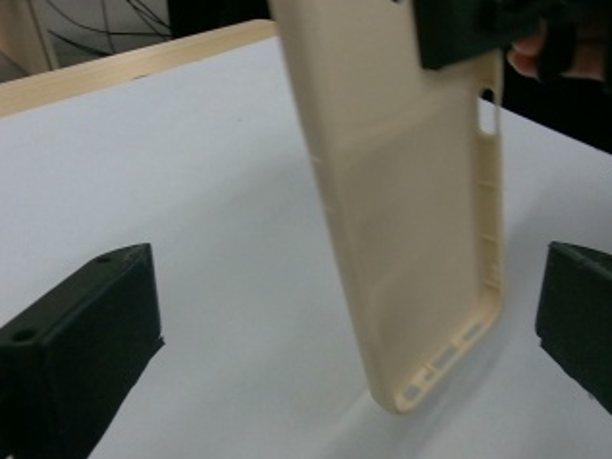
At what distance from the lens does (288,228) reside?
0.294 meters

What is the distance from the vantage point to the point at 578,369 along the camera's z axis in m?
0.084

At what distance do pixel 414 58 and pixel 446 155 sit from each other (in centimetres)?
3.8

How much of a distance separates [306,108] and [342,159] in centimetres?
1.8

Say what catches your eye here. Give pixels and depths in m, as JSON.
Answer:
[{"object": "case", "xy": [408, 191], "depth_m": 0.143}]

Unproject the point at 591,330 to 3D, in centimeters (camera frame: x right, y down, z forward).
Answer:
(5.6, 2.0, 8.0)

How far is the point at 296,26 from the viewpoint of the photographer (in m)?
0.105

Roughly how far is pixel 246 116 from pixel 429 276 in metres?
0.273

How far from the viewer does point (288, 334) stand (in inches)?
9.25

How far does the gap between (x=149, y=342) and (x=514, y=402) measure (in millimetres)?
211

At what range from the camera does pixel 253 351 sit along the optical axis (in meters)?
0.225

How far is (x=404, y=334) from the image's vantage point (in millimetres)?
169

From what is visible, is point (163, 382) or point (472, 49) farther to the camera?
point (163, 382)

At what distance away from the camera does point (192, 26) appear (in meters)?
1.461

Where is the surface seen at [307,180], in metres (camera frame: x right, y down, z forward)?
(0.002, -0.039, 0.334)

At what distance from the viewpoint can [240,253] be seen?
0.272 meters

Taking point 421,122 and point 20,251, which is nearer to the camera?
point 421,122

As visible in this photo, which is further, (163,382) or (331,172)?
(163,382)
